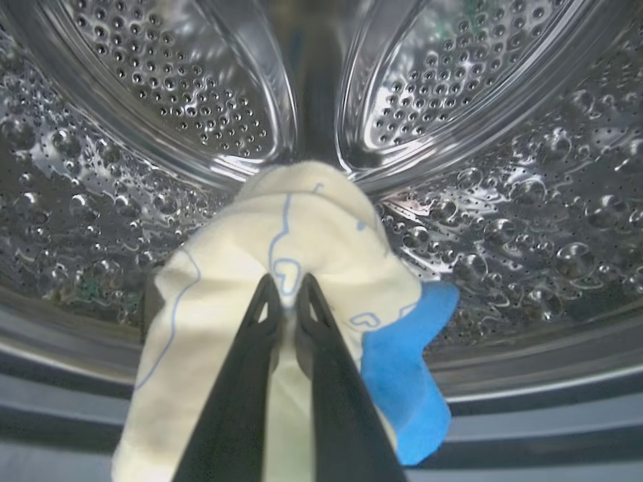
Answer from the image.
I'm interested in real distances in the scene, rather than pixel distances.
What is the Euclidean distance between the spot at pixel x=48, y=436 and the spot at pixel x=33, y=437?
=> Around 0.6 cm
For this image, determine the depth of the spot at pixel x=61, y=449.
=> Around 12.6 cm
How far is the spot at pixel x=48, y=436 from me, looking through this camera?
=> Around 12.5 cm
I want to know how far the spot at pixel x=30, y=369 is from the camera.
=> Around 12.9 cm
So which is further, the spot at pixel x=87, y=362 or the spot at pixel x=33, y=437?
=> The spot at pixel x=87, y=362
